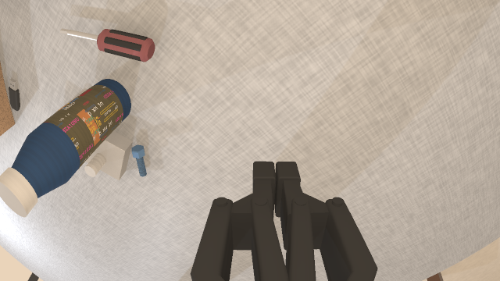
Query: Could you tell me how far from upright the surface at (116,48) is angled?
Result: 82°.
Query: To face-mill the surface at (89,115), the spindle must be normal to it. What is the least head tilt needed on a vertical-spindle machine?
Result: 90°.
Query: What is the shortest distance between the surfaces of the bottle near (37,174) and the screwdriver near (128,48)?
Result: 0.029 m.
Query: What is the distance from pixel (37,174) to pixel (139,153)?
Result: 0.118 m.
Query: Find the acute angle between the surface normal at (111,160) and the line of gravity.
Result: 0°.
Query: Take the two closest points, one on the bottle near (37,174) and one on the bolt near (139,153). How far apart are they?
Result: 0.029 m.
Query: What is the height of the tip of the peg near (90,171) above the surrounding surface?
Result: 0.022 m.
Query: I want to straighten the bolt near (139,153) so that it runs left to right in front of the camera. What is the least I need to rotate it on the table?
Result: 86°.
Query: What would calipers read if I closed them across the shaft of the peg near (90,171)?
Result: 0.014 m.
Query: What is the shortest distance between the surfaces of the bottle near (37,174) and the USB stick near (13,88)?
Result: 0.131 m.
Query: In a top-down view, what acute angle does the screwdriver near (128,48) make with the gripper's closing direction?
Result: 17°.
